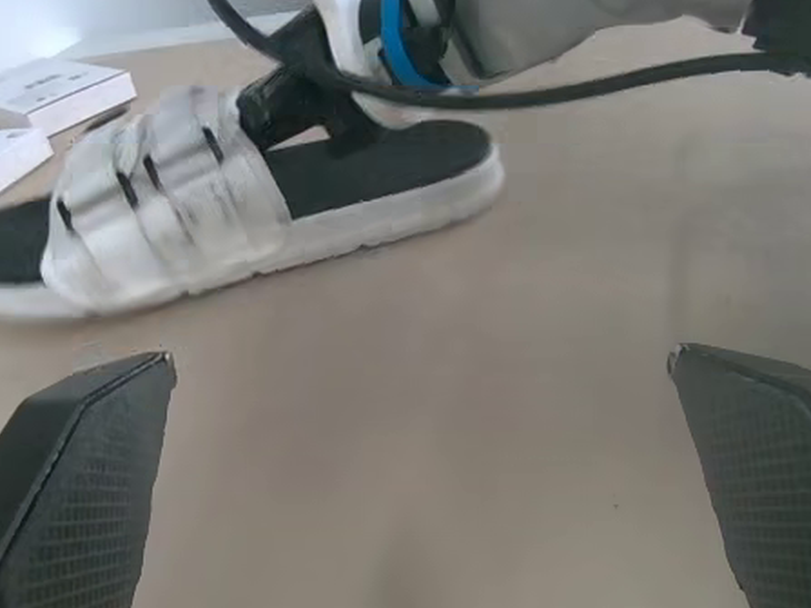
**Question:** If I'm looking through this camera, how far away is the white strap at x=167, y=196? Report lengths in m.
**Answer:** Close to 0.287 m.

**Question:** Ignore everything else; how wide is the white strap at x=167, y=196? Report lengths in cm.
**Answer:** 9.9 cm, roughly.

